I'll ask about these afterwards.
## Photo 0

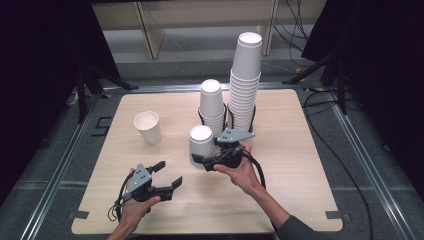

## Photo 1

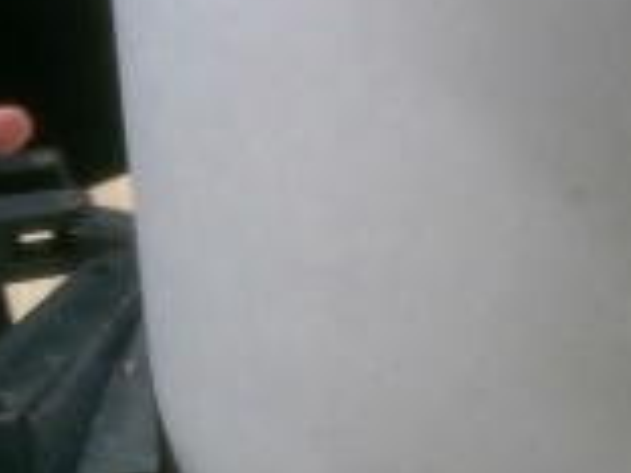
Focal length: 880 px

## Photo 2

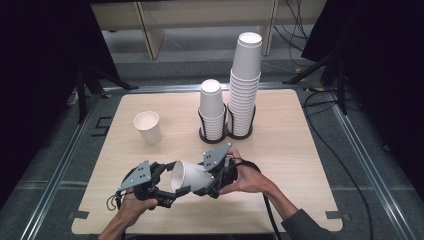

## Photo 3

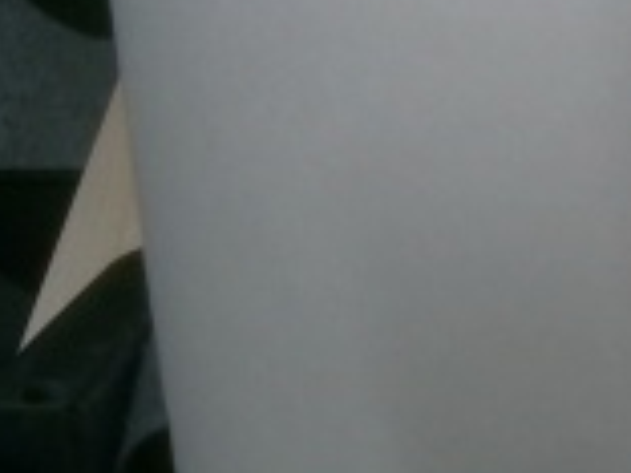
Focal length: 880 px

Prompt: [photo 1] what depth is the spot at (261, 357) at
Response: ~6.0 cm

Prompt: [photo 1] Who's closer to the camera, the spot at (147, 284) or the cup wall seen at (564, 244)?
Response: The cup wall seen at (564, 244)

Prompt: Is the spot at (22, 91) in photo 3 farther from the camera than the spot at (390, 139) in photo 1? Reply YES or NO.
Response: YES

